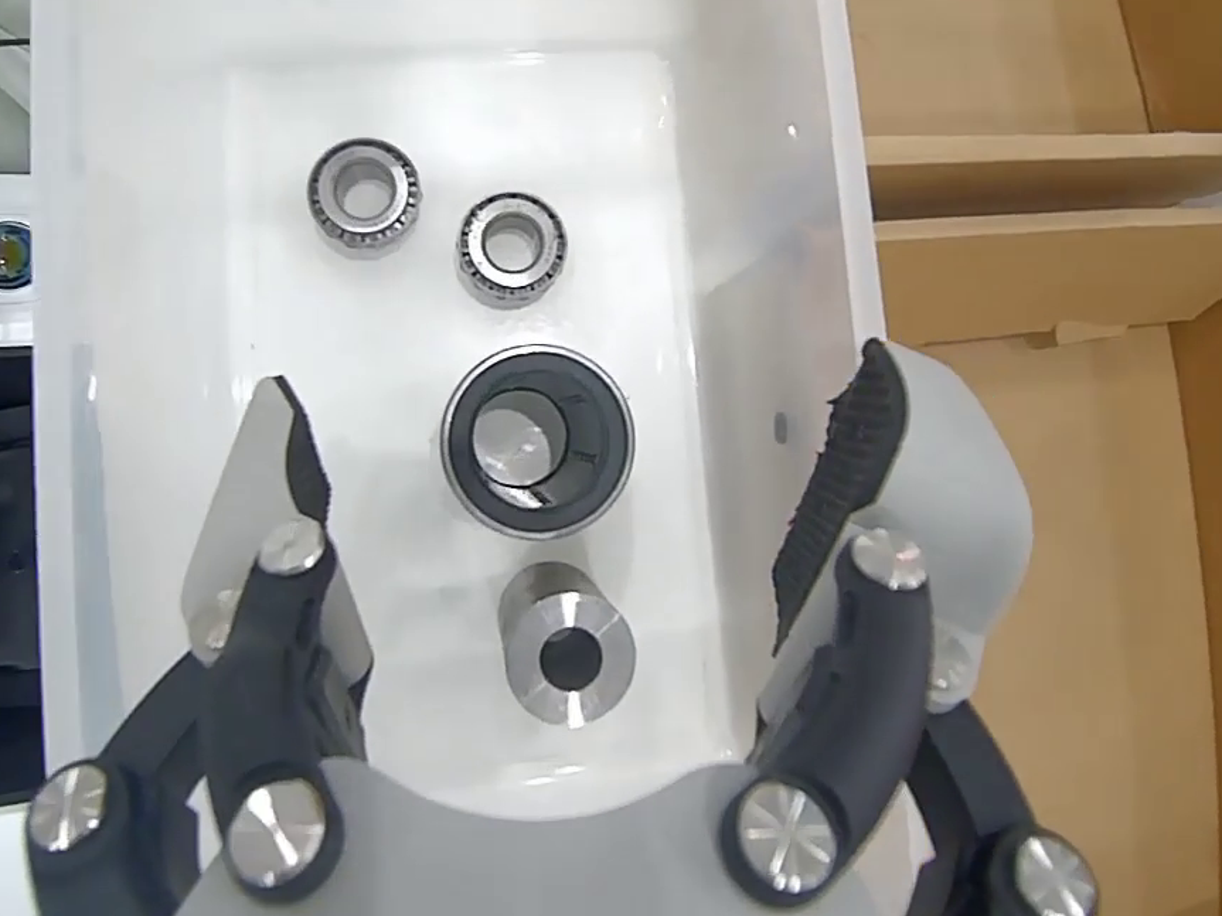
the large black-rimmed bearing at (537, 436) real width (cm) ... 5
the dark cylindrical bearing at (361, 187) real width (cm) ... 4
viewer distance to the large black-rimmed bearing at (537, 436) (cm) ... 24
